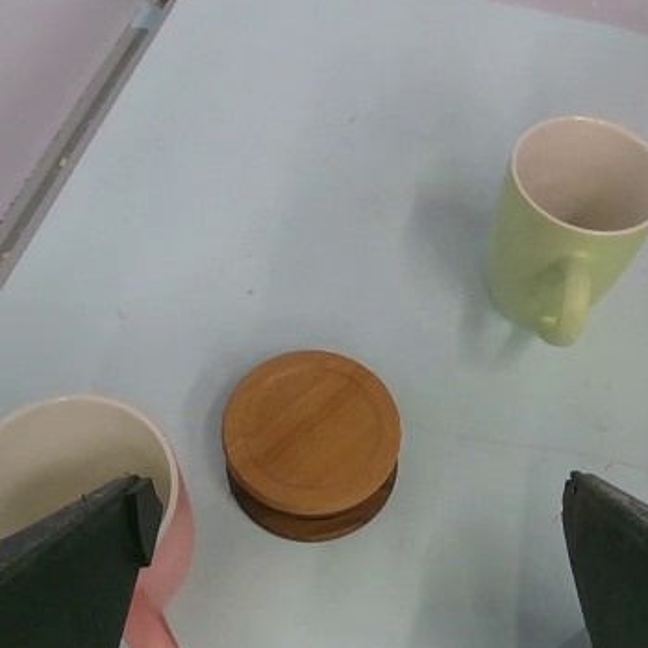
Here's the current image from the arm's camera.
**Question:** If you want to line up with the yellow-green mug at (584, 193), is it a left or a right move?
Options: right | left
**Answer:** right

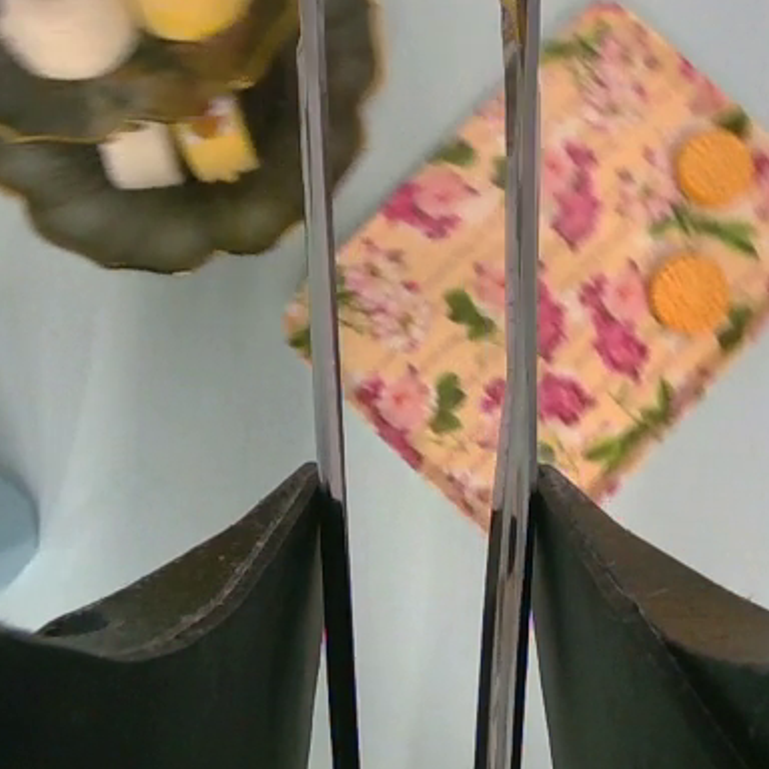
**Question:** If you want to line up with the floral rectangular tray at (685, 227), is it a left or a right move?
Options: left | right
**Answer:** right

